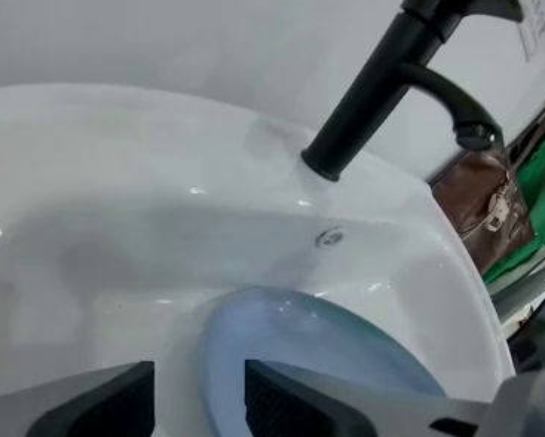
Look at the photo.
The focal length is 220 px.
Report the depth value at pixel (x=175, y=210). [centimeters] Roughly 13.9 cm.
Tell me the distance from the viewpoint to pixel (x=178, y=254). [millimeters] Roughly 163 mm.
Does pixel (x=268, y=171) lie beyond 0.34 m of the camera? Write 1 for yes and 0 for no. 0
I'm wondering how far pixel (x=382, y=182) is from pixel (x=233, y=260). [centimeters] Roughly 23.9 cm.
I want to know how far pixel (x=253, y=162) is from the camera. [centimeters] Roughly 18.9 cm.
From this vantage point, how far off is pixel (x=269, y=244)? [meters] Roughly 0.201 m.
